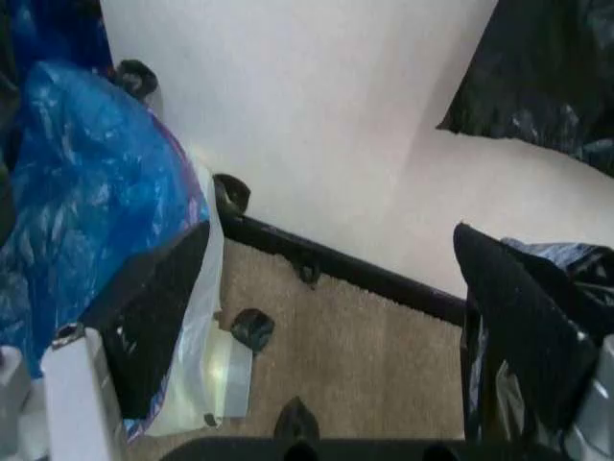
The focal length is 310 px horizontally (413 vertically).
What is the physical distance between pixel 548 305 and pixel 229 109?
40.6cm

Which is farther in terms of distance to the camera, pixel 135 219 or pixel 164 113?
pixel 164 113

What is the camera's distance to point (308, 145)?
0.43 m

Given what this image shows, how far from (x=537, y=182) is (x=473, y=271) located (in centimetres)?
36.5

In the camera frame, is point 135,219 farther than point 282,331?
No

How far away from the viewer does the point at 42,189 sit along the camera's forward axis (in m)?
0.28

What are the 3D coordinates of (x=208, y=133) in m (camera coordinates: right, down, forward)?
(-0.142, -0.107, 0.455)

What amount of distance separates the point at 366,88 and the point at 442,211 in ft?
0.60

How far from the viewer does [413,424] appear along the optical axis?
19.04 inches

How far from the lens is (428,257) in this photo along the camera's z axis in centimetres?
50.6

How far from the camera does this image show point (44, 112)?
0.30 metres

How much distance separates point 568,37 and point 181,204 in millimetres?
383

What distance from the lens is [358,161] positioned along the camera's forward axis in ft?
1.40

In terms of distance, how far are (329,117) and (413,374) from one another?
0.35 meters

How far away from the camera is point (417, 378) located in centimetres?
51.6

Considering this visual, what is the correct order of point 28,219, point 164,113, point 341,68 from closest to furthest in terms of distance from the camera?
point 28,219 < point 341,68 < point 164,113

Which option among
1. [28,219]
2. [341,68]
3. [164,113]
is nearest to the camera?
[28,219]

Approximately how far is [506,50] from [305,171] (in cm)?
26.4

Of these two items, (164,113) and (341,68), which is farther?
(164,113)

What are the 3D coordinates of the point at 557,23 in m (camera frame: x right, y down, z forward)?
(0.206, -0.126, 0.252)

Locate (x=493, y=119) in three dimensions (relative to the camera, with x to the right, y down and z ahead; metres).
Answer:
(0.186, -0.082, 0.305)

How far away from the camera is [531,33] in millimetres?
255

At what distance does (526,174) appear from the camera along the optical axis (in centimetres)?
38.6
